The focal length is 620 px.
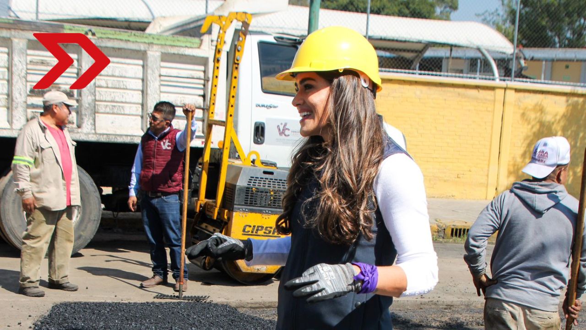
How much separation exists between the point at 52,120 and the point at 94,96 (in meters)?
1.27

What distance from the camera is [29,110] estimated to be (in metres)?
6.93

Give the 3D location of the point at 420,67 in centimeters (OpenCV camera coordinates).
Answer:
(366, -279, 1786)

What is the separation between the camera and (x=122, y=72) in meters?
7.23

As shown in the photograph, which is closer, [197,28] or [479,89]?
[197,28]

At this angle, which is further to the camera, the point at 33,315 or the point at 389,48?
the point at 389,48

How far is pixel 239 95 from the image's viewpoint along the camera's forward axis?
739 centimetres

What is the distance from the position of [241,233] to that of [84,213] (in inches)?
78.6

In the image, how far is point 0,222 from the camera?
268 inches

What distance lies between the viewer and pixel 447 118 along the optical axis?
12633 millimetres

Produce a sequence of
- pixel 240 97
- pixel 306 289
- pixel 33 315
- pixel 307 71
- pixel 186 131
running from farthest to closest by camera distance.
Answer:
pixel 240 97
pixel 186 131
pixel 33 315
pixel 307 71
pixel 306 289

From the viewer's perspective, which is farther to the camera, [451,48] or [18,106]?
[451,48]

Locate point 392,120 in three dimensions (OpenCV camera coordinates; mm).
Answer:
(1994, -894, 12453)

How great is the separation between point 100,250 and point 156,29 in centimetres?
324

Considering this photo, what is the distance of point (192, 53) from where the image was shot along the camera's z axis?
291 inches

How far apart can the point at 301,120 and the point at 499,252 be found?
78.1 inches

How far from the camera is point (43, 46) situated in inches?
269

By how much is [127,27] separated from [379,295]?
9.87 meters

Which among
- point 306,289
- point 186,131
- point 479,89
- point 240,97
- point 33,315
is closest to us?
point 306,289

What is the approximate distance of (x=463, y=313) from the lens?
243 inches

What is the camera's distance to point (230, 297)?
6039mm

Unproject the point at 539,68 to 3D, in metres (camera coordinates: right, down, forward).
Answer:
(9.53, -3.74, 24.03)

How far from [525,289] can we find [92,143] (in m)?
5.60
